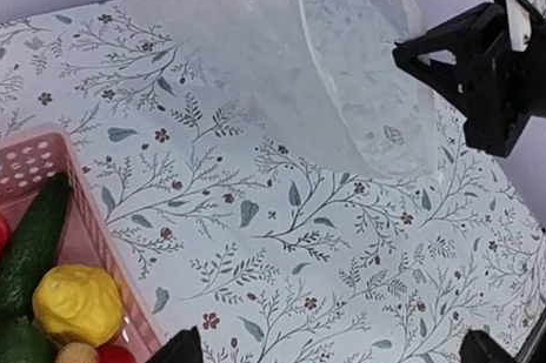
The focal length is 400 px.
with the pink basket located at (30, 155) as reference, is the green cucumber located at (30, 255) up or down in the image
=> down
What sideways direction in this view does the green cucumber need to be moved for it to be in line with the gripper?
=> right
Which sideways direction, as seen in the image, moves the gripper toward the pink basket located at (30, 155)?
=> left
